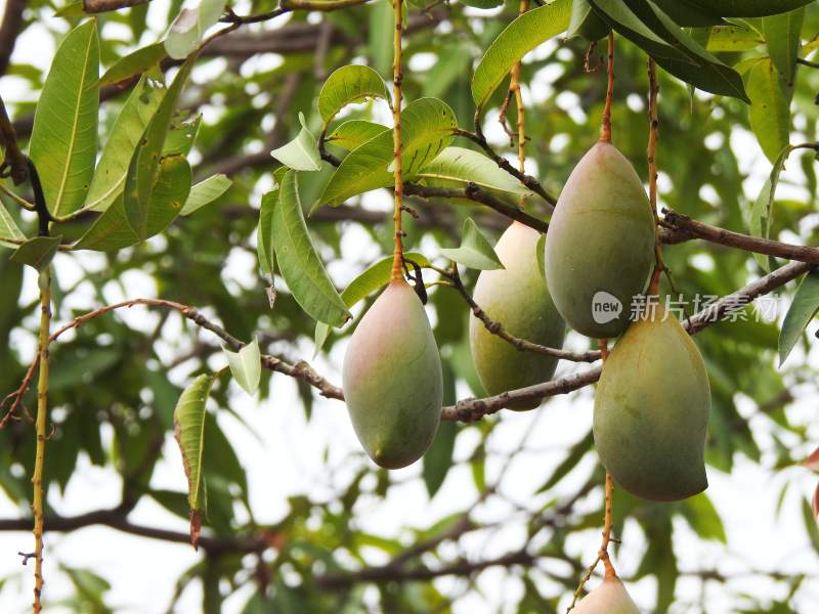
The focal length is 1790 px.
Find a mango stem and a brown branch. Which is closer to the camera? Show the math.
Mango stem: pixel (608, 92), depth ≈ 102.3 cm
Brown branch: pixel (510, 337), depth ≈ 113.2 cm
Comparison: 102.3 < 113.2
Closer: mango stem
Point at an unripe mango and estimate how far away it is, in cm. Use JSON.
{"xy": [599, 243], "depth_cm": 98.8}
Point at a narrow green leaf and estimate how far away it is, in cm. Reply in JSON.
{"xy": [68, 122], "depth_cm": 116.9}
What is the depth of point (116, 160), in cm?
115.5
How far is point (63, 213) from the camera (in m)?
1.182
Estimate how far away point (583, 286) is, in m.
0.993
